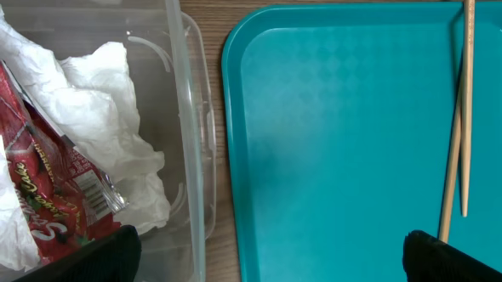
The teal serving tray at (341, 143) sits 17.6 cm from the gripper's fingertips.
The off-center distance of the crumpled white paper napkin at (107, 100) from the gripper centerline is 11.2 cm to the left.
With the gripper as reference, the red-and-silver wrapper at (51, 194) sits to the left.
Depth-wise, along the approach, the red-and-silver wrapper at (51, 194) lies in front of the fingers by 5.8 cm.
